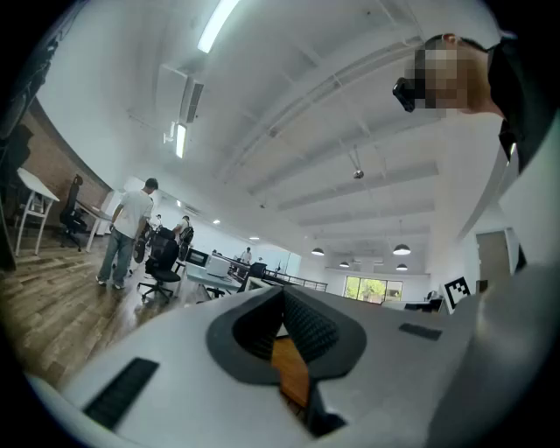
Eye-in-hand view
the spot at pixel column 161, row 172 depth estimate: 3.1 metres.
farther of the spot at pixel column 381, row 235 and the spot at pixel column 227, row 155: The spot at pixel column 381, row 235.
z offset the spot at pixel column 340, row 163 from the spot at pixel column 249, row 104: 0.9 metres.
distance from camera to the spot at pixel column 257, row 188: 4.5 metres.
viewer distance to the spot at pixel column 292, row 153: 2.9 metres.
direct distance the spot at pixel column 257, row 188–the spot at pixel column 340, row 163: 2.8 metres.
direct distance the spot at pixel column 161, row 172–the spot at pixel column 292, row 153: 3.9 metres.
